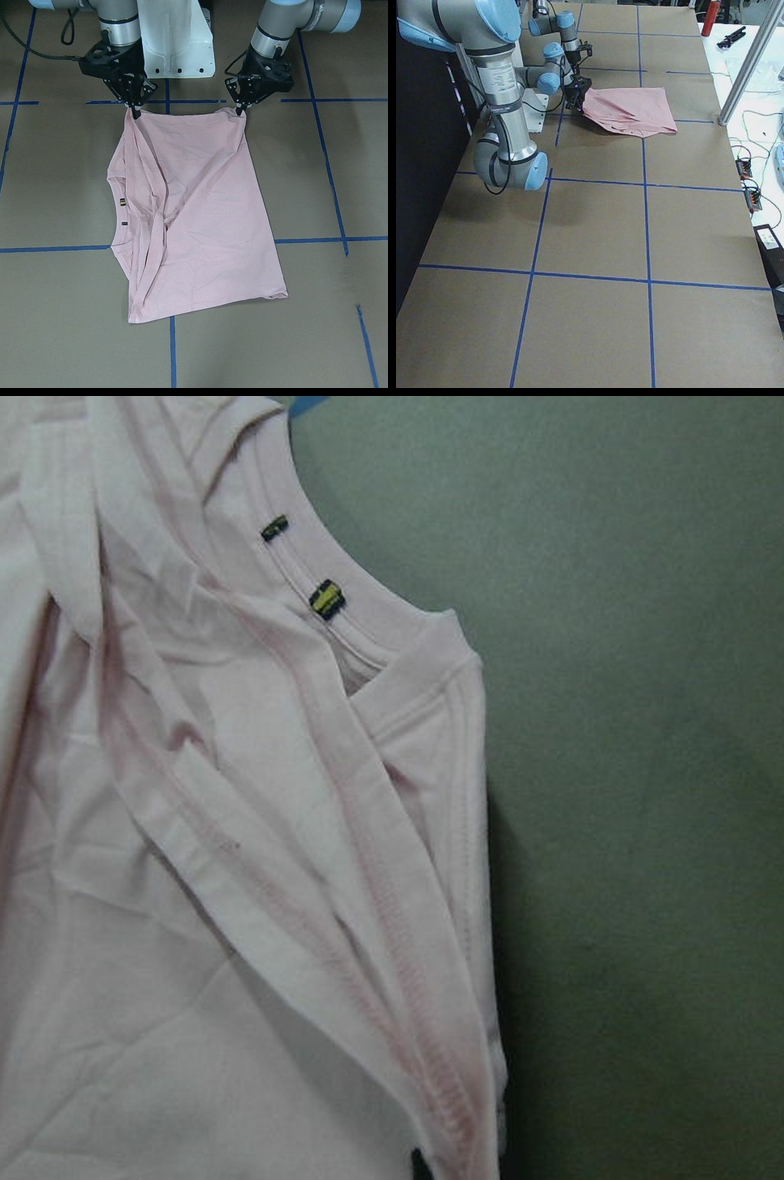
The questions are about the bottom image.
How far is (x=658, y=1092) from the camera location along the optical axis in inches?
8.37

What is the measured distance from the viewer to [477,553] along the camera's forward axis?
266 millimetres

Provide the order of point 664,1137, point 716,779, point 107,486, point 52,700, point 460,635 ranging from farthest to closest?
point 107,486 → point 52,700 → point 460,635 → point 716,779 → point 664,1137

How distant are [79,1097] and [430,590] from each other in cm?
20.6

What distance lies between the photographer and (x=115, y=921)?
25.8cm

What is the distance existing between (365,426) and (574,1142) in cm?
25.9

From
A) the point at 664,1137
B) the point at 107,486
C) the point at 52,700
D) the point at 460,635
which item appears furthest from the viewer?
the point at 107,486

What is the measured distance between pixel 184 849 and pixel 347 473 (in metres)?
0.153

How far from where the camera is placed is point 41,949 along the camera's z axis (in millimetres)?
261

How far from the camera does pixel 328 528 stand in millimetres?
280

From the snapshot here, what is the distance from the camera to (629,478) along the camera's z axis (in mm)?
263

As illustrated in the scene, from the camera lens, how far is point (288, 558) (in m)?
0.280

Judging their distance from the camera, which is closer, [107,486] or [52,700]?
[52,700]

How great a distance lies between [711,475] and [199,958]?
237 mm

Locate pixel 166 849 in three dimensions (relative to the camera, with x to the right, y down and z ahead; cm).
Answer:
(-7.6, 2.1, 25.4)

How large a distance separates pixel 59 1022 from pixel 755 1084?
214 millimetres

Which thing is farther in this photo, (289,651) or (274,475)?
(274,475)

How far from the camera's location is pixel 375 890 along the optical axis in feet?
0.766

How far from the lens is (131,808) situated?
0.854ft

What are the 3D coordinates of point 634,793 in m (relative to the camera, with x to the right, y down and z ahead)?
(0.075, 0.002, 0.234)

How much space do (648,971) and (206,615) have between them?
7.62 inches

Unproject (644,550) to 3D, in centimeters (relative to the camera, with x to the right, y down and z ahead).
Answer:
(8.5, -8.0, 25.5)

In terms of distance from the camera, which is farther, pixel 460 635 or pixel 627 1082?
pixel 460 635
